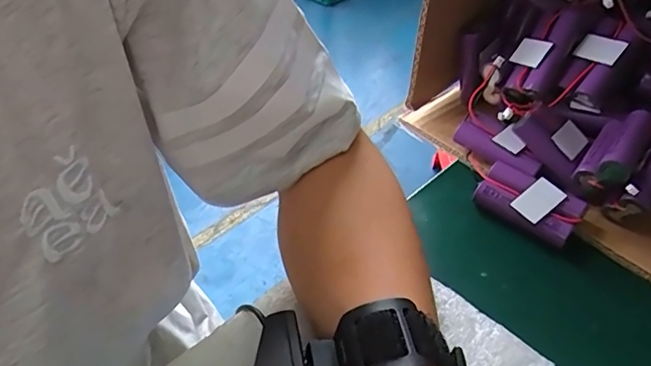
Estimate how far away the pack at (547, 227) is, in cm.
34.5
